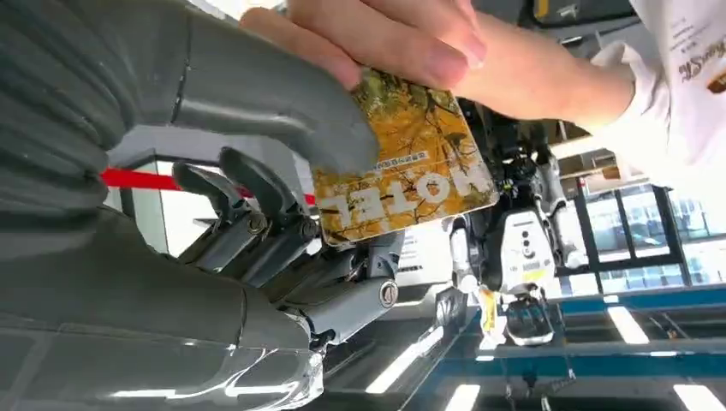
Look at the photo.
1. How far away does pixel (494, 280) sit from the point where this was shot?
1.81 m
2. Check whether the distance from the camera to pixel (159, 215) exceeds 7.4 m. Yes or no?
no
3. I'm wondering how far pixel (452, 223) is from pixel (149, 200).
2.69 m
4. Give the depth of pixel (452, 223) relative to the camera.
1.84 m
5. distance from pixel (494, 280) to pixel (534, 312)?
0.29 m
